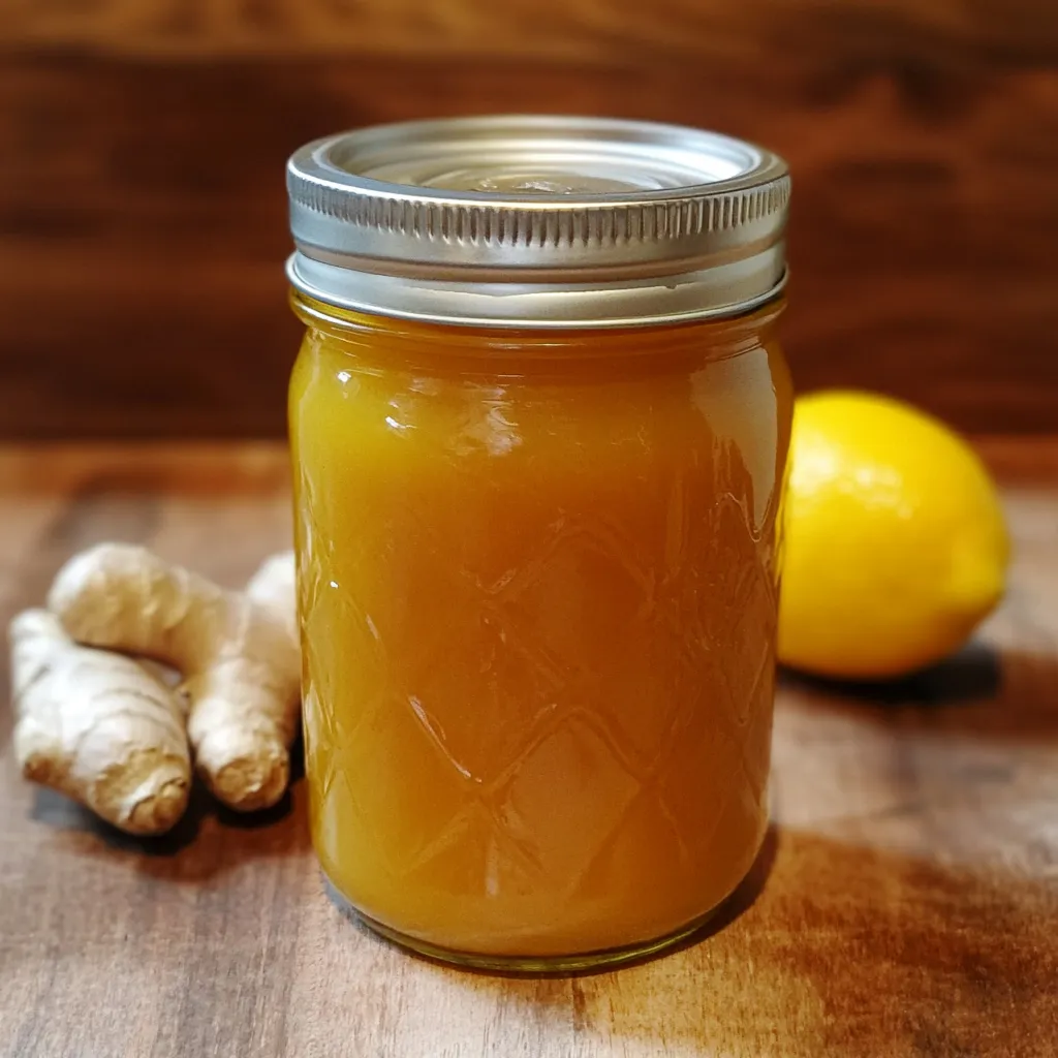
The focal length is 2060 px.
Length of the glass jar at (535, 530) (longest side)? A rough figure will do. Spell it out.
Twelve centimetres
Tell me if the yellow lemon is wider than 2 centimetres.
Yes
I need to know which is nearer the camera, the yellow lemon or the silver metal lid.
The silver metal lid
The length of the silver metal lid is what? A rough figure will do. Spell it out.
Seven centimetres
Looking at the picture, what's the actual width of the glass jar at (535, 530)? A rough figure will do. Spell it out.
Seven centimetres
